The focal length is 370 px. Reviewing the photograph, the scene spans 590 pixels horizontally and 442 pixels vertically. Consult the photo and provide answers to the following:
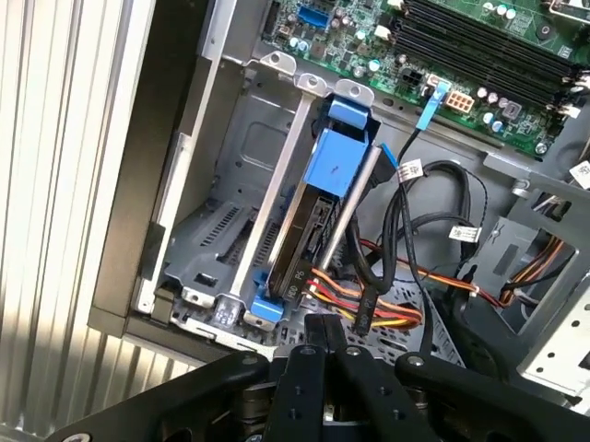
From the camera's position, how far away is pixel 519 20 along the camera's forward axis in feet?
0.87

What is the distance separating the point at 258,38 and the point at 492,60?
180mm

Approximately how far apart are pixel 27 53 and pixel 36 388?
15.11 inches

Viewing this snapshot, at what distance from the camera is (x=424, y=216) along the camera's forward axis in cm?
30.7

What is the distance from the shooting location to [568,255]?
0.972 feet

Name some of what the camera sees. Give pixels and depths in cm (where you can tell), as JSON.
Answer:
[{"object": "cables", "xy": [388, 269]}, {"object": "disk", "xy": [318, 222], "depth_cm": 18.1}]

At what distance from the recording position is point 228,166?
33.2cm

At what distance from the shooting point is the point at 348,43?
279 millimetres

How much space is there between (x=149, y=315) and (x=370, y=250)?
20.9cm

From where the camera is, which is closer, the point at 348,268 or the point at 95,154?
the point at 348,268

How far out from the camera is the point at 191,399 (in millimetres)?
92

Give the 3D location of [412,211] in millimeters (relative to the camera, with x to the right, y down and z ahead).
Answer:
(106, -13, 332)

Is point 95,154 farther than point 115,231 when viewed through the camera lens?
Yes

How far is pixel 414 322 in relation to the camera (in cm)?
20.8

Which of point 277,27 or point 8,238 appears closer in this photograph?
point 277,27

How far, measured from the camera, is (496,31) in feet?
0.87

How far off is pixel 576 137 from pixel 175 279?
0.33 meters

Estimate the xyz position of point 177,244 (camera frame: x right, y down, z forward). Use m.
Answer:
(-0.074, 0.012, 0.227)
